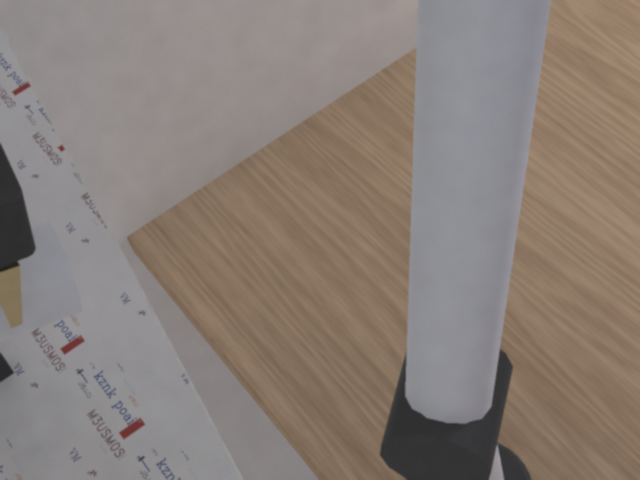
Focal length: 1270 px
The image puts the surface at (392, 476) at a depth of 104.7cm.
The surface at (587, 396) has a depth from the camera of 105.6cm.
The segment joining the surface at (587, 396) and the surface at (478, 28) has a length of 57.7cm.
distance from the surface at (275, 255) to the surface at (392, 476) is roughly 26.8cm
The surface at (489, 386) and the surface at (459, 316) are 10.9cm apart.
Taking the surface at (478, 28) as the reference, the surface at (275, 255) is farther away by 67.0cm.
